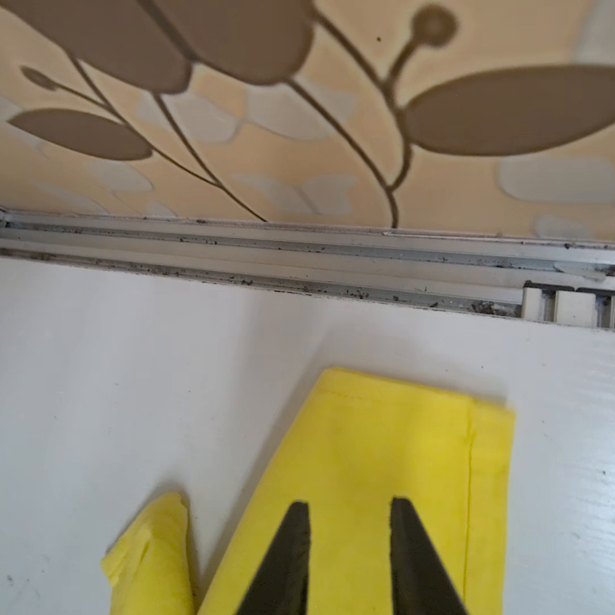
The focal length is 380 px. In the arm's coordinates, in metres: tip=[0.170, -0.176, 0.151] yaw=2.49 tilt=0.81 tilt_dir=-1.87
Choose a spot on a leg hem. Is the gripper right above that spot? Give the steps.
Leg hem: at (411, 403)
Spot straight below the gripper: (424, 472)
Error right in the image: about -0.005 m
Error up in the image: about 0.036 m
Image right, in the arm's axes = (cos(yaw), sin(yaw)) = (cos(2.49), sin(2.49)) = (-0.795, 0.606)
Image up, in the arm's axes = (-sin(yaw), cos(yaw)) = (-0.606, -0.795)
Move = error right * image right + error up * image up = -0.005 * (-0.795, 0.606) + 0.036 * (-0.606, -0.795) = (-0.018, -0.032) m
Target = tip + move = (0.170, -0.176) + (-0.018, -0.032) = (0.152, -0.208) m
Length of the move = sqrt((-0.018)^2 + (-0.032)^2) = 0.037 m
Lined up (within 0.02 m)? 0.037 >= 0.02, so no
